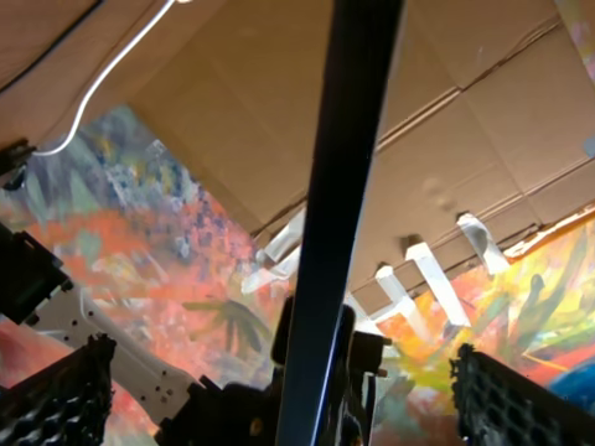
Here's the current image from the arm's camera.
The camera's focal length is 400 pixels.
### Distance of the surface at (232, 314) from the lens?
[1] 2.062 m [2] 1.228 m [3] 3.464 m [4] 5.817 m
2

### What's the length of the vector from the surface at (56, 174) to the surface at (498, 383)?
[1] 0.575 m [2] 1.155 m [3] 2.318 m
2

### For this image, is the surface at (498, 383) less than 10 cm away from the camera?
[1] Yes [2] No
1

